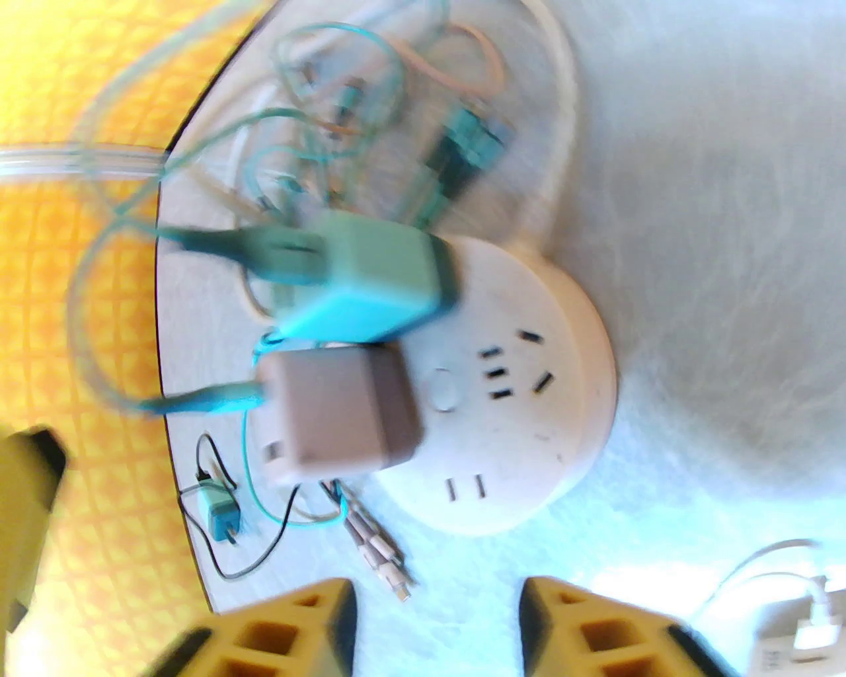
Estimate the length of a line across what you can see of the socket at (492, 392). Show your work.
True size: about 6.9 cm
Edge pixels: (409, 372), (611, 422)
Apparent size = sqrt((611 - 409)^2 + (422 - 372)^2) = 208 px
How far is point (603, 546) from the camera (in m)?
0.14
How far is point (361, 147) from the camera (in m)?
0.21
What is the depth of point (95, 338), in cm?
47.2
